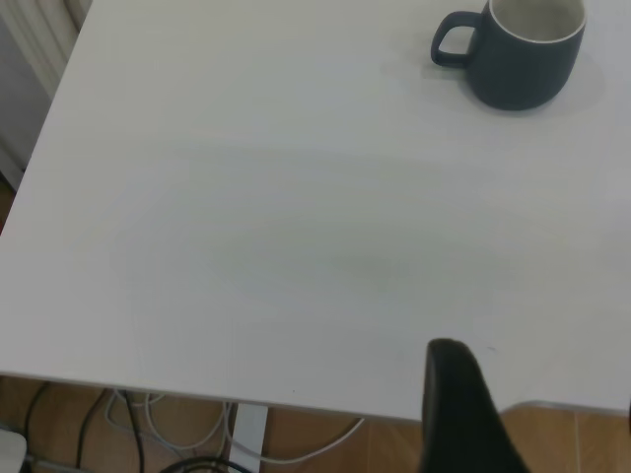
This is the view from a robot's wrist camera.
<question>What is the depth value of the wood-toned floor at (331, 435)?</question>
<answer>About 115.6 centimeters.</answer>
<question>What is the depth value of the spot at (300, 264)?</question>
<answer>About 49.8 centimeters.</answer>
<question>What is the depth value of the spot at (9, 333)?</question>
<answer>About 48.2 centimeters.</answer>
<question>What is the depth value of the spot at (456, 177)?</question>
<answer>About 53.2 centimeters.</answer>
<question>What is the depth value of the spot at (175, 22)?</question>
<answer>About 63.1 centimeters.</answer>
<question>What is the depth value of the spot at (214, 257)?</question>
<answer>About 50.5 centimeters.</answer>
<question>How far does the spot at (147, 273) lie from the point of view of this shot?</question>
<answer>About 50.1 centimeters.</answer>
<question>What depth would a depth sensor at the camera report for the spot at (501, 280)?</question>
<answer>About 48.1 centimeters.</answer>
